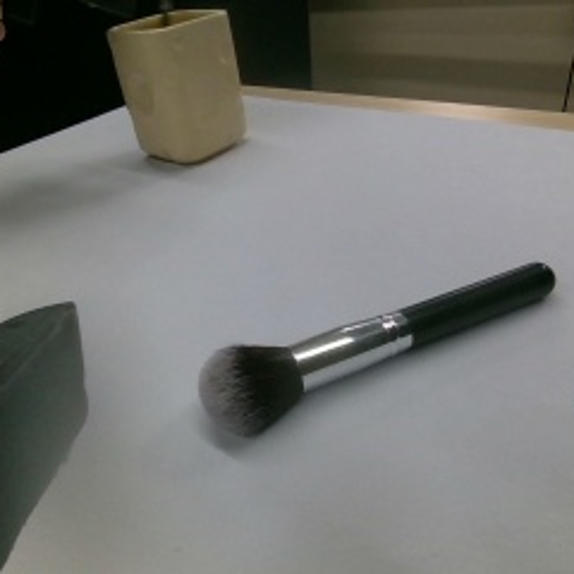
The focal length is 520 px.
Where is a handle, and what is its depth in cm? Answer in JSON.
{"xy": [491, 297], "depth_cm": 22.6}
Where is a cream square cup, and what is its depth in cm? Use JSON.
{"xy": [178, 68], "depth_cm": 39.8}
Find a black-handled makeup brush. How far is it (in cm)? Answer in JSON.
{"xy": [257, 379], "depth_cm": 19.3}
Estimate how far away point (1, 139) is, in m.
0.80
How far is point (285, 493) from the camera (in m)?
0.18
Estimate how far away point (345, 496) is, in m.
0.17
